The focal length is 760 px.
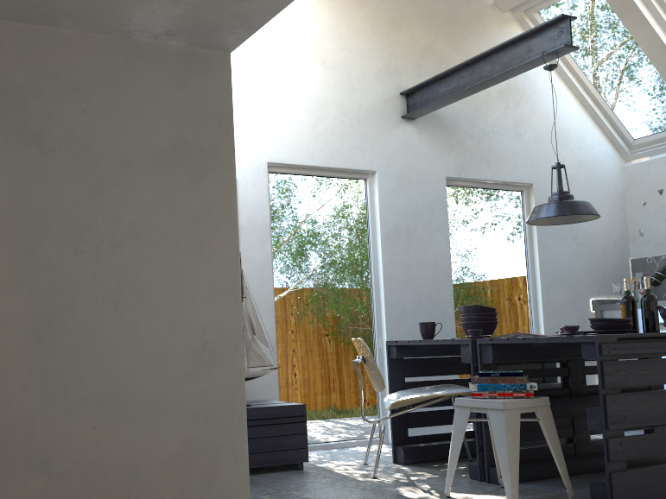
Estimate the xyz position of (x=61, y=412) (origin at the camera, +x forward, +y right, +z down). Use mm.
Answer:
(2826, -1068, 641)

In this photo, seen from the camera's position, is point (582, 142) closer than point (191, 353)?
No

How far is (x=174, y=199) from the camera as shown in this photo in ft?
10.5

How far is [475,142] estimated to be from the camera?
676cm

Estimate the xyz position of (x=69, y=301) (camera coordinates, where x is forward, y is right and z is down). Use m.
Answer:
(2.90, -1.05, 0.21)

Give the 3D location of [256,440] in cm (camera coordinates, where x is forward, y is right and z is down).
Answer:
(456, -47, 117)

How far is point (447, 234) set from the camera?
21.2 ft

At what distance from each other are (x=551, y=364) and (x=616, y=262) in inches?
83.0

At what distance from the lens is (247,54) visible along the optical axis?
18.4 feet

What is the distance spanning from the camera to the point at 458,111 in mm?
6694

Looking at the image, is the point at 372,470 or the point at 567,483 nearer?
the point at 567,483

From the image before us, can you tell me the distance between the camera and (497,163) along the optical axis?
687cm

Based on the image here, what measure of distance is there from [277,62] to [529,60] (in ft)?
5.72

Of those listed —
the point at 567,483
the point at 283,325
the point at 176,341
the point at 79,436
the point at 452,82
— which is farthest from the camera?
the point at 452,82

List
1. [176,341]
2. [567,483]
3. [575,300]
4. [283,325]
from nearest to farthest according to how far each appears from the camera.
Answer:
[176,341]
[567,483]
[283,325]
[575,300]

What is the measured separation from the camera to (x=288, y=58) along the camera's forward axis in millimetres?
5814

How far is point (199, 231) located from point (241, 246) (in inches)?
83.6

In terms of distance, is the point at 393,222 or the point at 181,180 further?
the point at 393,222

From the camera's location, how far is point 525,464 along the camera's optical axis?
174 inches

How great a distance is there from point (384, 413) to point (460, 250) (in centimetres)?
157

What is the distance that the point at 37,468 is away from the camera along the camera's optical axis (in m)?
2.74

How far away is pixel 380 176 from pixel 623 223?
9.08 ft

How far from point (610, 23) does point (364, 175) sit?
2537 millimetres
